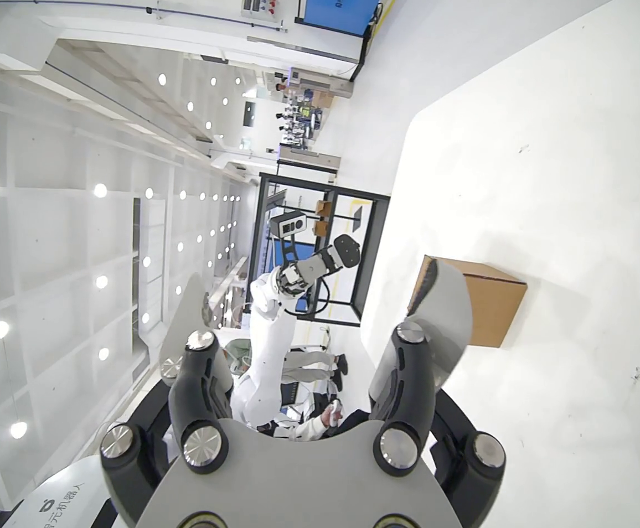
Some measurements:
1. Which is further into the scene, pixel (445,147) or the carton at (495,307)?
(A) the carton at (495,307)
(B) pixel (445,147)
B
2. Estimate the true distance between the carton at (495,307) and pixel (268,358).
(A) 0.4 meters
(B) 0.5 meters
B
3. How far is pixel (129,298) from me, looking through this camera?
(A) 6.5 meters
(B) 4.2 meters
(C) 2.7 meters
B
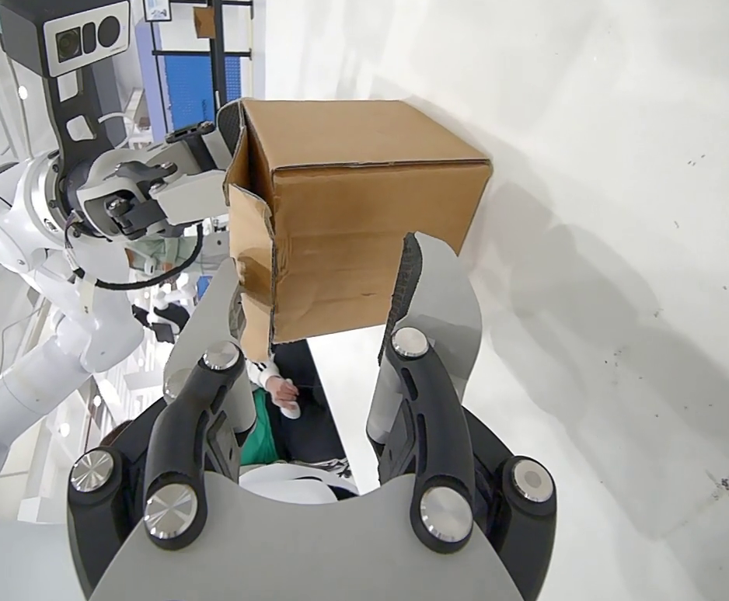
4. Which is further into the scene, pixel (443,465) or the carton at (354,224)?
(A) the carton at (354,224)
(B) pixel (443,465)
A
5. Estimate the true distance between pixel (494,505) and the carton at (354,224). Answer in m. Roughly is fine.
0.1 meters
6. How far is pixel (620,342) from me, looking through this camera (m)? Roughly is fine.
0.1 meters
